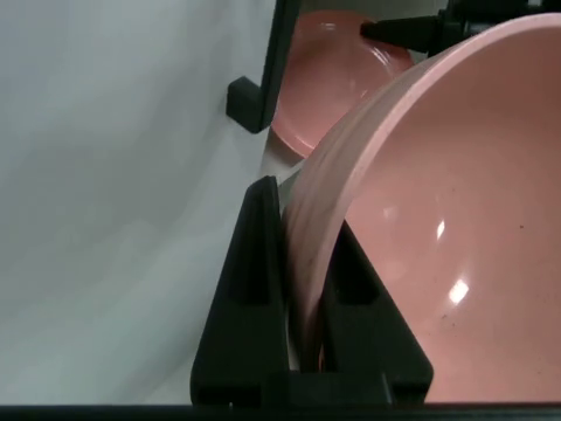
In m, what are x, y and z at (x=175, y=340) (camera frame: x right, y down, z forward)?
(-0.113, 0.140, 0.406)

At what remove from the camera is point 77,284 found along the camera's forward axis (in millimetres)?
186

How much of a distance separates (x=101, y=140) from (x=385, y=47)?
0.374 metres

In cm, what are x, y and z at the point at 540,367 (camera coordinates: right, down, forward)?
(9.9, 6.0, 15.1)

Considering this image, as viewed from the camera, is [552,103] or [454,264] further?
[454,264]

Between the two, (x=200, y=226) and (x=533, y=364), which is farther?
(x=200, y=226)

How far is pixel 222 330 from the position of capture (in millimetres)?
76

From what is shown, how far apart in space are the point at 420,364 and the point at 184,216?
182mm

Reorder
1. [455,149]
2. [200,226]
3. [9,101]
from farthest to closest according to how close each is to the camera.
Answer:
[200,226], [455,149], [9,101]

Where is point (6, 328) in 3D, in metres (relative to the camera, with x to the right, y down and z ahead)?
(-0.123, 0.053, 0.165)

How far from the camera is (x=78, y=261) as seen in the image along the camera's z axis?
17.4 centimetres

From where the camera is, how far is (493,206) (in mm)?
159

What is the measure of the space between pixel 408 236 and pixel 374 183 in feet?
0.099

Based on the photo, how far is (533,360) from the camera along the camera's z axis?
153 millimetres

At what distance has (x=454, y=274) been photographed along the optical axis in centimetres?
16.9

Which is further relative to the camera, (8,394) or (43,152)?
(8,394)

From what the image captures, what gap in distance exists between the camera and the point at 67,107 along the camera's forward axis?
0.382 feet

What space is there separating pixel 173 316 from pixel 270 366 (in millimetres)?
297

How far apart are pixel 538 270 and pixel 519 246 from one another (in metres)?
0.011

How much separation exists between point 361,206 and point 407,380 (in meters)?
0.093

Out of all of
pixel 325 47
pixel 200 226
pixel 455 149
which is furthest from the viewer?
pixel 325 47

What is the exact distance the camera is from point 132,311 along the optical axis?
0.859ft

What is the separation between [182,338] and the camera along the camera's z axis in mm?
420
